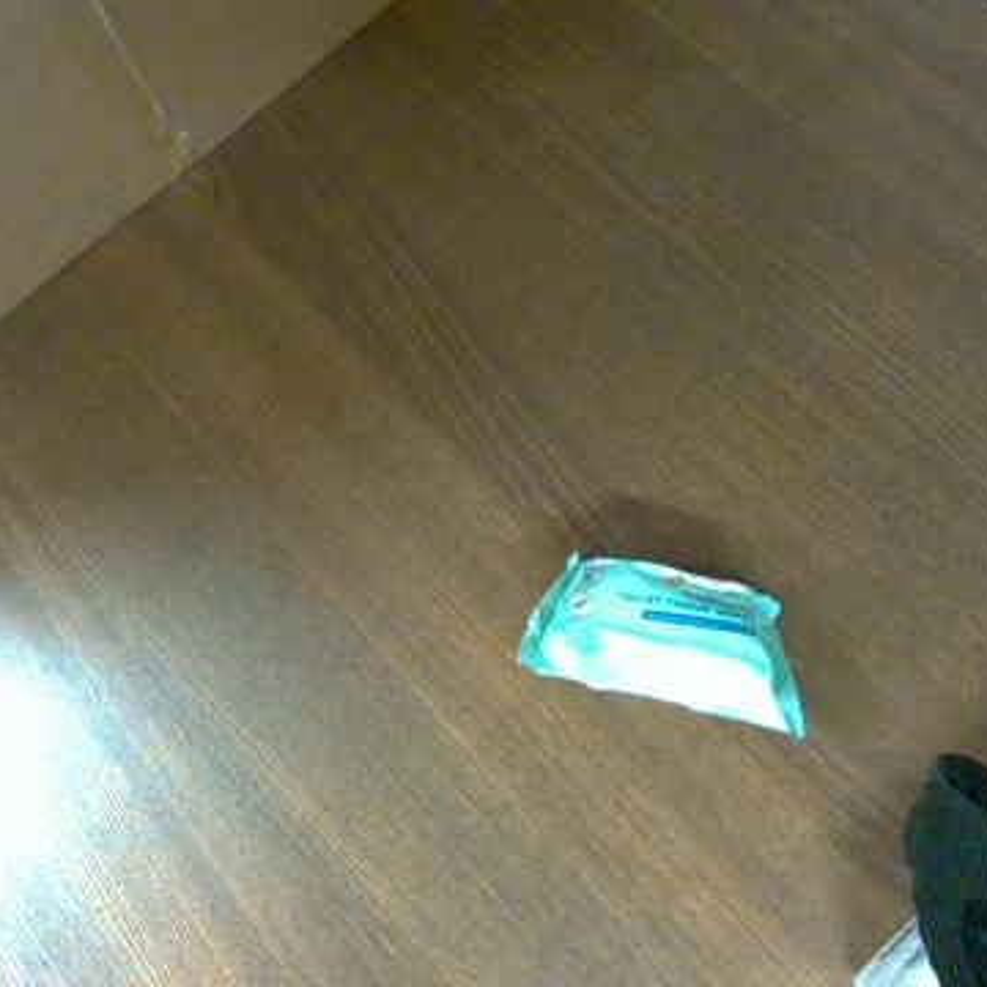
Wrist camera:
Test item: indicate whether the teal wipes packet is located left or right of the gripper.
right
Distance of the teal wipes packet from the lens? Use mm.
390
